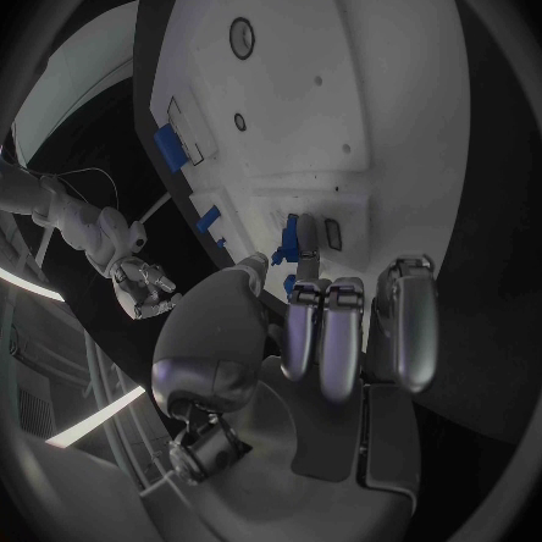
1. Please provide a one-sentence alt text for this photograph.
A fisheye view from a robot's wrist shows a metallic robotic hand reaching towards blue objects on a pale surface.
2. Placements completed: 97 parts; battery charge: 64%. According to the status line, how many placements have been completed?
97 parts
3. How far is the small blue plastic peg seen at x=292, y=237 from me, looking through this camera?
0.127 m
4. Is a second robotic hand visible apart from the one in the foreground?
Yes, a second robotic hand on an arm is visible on the left side of the photograph.
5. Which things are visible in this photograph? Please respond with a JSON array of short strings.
["robotic hand with metallic fingers", "second robotic arm and hand", "blue objects", "pale panel or work surface", "bright strip lights"]
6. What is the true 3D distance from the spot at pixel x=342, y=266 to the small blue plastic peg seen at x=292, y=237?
0.057 m
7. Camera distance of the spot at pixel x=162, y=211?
1.313 m
